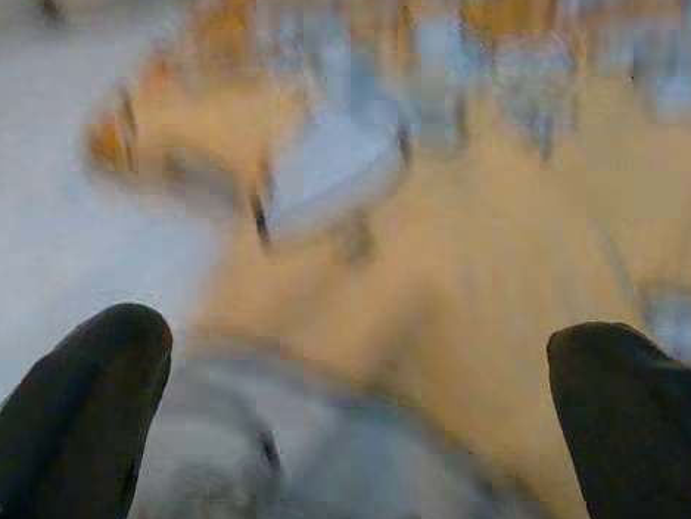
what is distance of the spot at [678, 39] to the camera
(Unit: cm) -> Depth: 64.9cm.
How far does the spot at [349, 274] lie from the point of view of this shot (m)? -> Roughly 0.324m.
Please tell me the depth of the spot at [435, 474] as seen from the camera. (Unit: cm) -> About 29.7cm.
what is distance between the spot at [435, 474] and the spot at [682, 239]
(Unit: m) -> Roughly 0.205m in a straight line.
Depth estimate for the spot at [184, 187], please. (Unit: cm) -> Looks like 47.1cm.
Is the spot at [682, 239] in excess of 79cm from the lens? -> No
